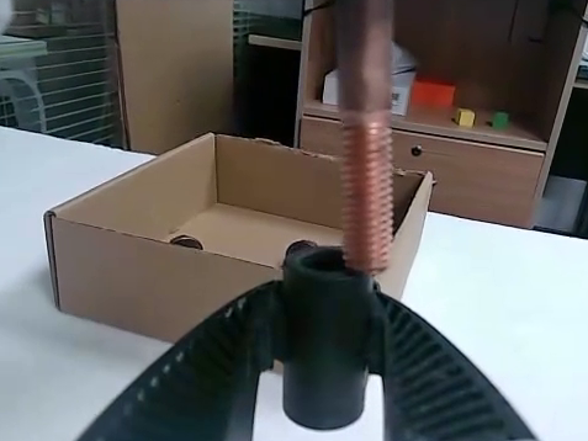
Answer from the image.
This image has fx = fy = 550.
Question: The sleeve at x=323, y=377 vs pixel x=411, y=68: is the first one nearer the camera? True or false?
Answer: True.

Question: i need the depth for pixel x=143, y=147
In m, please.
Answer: 1.204 m.

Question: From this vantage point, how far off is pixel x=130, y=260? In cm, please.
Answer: 23.9 cm.

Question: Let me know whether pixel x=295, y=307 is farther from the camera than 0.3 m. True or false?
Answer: False.

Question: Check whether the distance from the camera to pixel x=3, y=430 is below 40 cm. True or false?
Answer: True.

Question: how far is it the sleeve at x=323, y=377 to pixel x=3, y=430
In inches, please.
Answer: 5.5 in.

